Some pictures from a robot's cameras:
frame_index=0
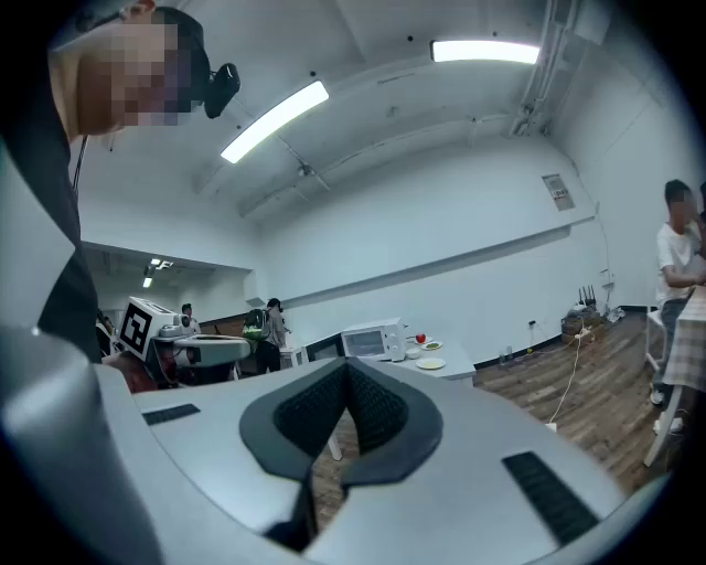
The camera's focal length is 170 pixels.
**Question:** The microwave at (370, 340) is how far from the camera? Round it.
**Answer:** 5 ft

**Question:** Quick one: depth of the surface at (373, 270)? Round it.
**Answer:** 7 ft

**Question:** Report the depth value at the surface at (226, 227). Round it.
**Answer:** 8 ft

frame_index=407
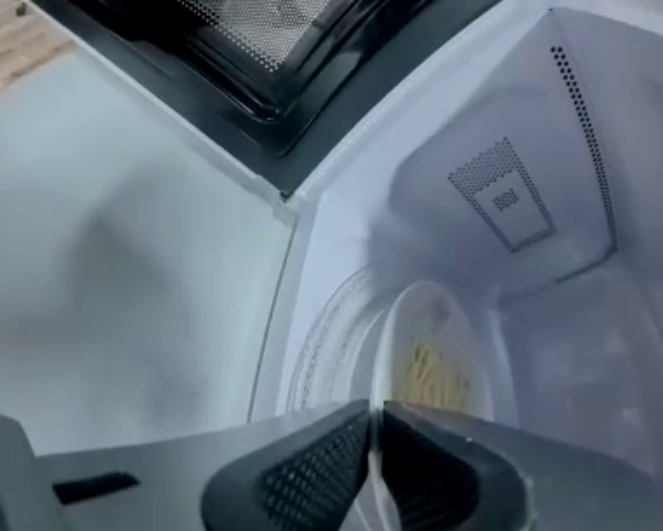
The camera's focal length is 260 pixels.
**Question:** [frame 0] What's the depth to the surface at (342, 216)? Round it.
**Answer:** 8 ft

